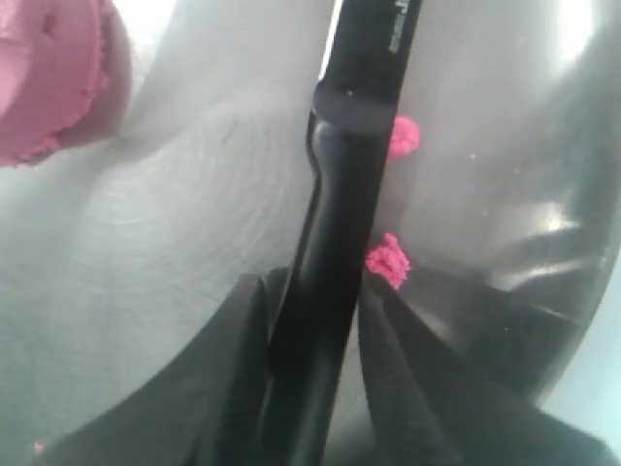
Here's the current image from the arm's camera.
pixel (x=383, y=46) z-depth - 11 centimeters
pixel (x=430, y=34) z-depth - 13 centimeters
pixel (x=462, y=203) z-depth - 13 centimeters
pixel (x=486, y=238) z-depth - 13 centimeters
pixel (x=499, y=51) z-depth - 13 centimeters
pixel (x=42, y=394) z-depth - 13 centimeters
